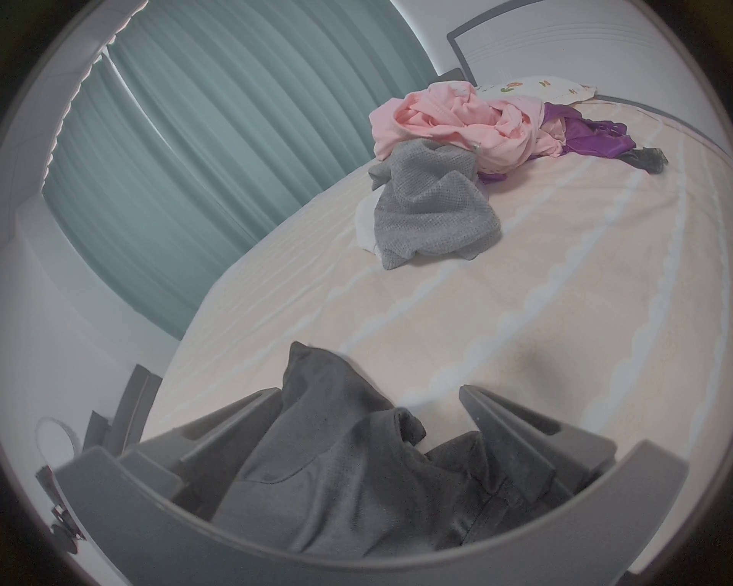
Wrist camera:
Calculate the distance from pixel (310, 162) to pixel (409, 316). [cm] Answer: 128.2 cm
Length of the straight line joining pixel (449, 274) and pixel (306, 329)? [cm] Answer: 16.8 cm
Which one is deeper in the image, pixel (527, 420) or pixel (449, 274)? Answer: pixel (449, 274)
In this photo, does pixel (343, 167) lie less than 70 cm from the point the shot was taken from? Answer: no
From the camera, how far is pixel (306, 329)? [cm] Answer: 22.6 cm
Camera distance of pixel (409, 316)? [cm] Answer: 16.4 cm
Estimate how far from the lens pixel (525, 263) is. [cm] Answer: 13.3 cm
